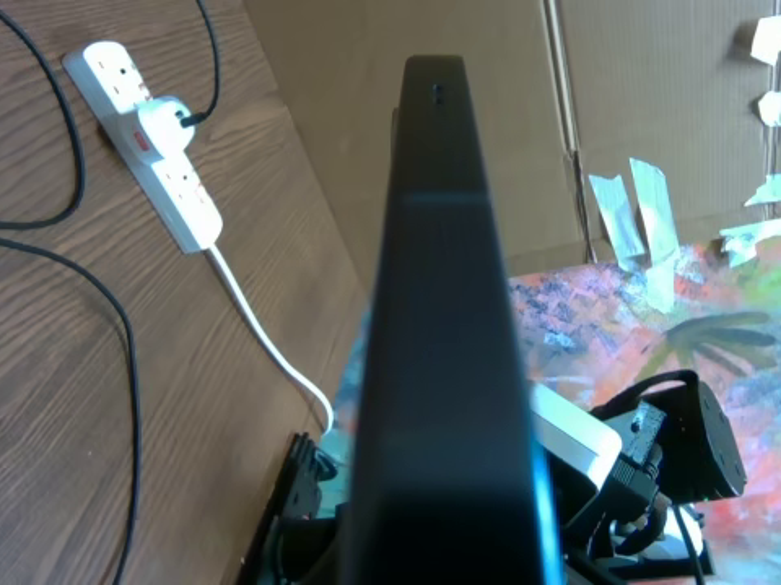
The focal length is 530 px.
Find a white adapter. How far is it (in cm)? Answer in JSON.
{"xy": [137, 119], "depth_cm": 46.1}
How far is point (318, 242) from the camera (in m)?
0.89
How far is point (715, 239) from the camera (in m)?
0.95
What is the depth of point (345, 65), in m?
0.83
